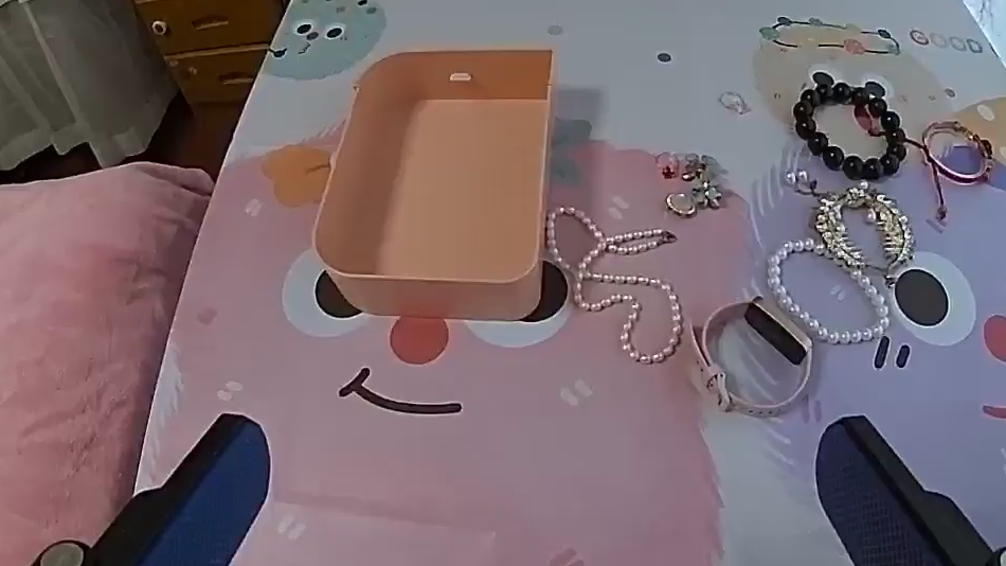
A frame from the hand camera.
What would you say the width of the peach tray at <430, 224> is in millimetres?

135

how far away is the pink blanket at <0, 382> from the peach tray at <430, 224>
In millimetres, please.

506

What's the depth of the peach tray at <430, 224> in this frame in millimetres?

403

